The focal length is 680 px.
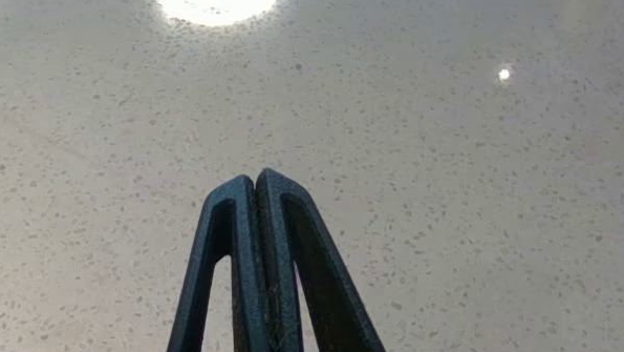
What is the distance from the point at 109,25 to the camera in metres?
0.47

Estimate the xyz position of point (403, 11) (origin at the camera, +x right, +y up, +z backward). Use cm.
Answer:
(6.1, 11.6, -50.0)

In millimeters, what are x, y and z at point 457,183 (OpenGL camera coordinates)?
(77, -5, -385)

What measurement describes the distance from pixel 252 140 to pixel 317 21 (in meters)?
0.13

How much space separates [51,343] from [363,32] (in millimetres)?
299

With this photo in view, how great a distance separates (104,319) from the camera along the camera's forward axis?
306 mm

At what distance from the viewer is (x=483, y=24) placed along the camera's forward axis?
49.3 cm

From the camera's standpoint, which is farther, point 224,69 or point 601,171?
point 224,69

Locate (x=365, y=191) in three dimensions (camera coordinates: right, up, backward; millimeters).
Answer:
(27, -10, -376)

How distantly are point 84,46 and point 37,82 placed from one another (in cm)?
4.7

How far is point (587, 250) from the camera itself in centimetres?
36.0

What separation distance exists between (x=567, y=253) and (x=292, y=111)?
17.3 cm

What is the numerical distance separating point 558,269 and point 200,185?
189mm

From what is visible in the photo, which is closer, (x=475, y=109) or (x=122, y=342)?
(x=122, y=342)

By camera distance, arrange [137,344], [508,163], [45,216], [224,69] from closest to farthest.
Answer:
[137,344] < [45,216] < [508,163] < [224,69]

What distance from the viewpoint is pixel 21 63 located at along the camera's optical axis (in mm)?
440

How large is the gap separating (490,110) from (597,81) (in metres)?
0.08

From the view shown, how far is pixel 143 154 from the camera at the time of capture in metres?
0.39

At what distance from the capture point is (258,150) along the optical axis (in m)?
0.39

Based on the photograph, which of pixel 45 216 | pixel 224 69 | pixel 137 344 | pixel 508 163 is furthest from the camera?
pixel 224 69

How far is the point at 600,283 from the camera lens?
1.136 ft

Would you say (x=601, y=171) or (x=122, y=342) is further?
(x=601, y=171)

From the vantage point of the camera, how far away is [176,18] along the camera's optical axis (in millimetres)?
484
